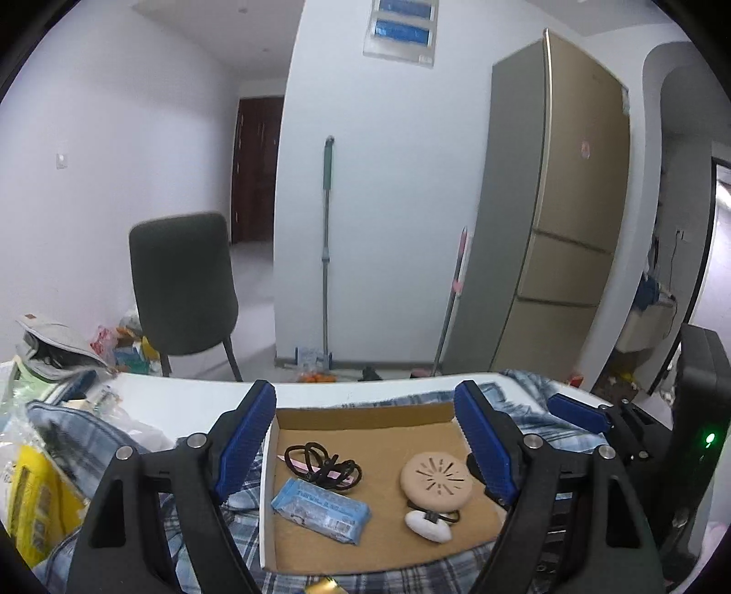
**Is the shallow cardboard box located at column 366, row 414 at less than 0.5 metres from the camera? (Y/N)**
Y

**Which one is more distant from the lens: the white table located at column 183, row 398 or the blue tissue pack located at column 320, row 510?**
white table

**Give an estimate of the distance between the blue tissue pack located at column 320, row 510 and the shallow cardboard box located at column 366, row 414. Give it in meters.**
0.133

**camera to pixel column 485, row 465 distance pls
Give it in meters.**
0.081

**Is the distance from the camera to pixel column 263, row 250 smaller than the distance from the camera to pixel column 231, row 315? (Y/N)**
N

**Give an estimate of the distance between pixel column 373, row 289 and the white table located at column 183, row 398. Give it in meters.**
1.125

